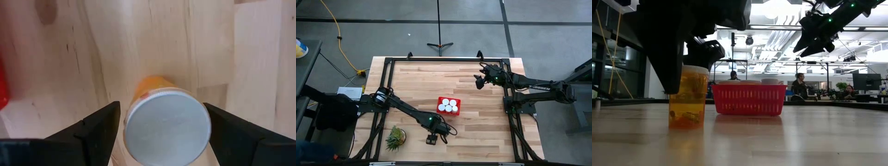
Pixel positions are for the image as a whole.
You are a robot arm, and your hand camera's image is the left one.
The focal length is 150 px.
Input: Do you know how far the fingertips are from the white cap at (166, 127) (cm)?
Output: 3
